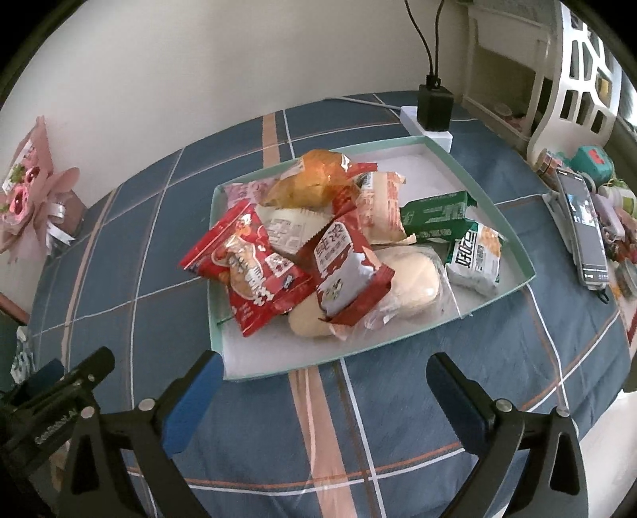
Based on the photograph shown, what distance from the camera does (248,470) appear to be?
0.161 m

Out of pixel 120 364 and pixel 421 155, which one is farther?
pixel 421 155

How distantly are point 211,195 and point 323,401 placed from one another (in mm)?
355

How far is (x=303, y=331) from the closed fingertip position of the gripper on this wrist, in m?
0.070

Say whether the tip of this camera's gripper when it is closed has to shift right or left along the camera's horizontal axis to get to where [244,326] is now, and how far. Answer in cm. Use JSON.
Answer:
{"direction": "left", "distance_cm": 6.8}

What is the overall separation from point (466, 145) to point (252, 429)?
0.525 metres

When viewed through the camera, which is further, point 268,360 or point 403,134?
point 403,134

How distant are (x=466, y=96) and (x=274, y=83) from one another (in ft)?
1.671

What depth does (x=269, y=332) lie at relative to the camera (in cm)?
21.6

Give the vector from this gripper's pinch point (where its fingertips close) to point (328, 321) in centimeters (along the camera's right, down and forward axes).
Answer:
(0.3, -0.5, 5.4)

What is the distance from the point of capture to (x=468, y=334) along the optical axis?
0.626 ft

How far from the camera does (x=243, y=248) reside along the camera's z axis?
0.201 m

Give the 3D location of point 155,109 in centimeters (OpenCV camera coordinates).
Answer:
(-40.8, -41.4, 38.2)

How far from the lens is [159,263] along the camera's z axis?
31.3 cm

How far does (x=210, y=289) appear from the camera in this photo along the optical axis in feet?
0.760

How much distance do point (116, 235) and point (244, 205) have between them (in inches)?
15.73

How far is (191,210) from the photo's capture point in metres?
0.357

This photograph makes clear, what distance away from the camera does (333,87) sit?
18.11 inches

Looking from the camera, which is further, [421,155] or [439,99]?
[421,155]

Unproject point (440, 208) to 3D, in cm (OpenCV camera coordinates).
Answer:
(10.9, -6.6, 20.1)

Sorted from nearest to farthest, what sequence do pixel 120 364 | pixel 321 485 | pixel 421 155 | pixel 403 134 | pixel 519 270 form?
pixel 321 485 < pixel 519 270 < pixel 120 364 < pixel 421 155 < pixel 403 134

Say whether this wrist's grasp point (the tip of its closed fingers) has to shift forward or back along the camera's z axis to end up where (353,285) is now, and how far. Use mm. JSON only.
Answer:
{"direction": "forward", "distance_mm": 32}

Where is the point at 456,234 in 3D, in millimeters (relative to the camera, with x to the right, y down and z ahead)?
(120, -41, 194)

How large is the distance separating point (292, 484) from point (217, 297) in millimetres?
195

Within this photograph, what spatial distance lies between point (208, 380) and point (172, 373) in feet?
0.649

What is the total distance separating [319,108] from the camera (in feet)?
1.514

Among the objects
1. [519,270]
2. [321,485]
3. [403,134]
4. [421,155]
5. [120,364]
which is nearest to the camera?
[321,485]
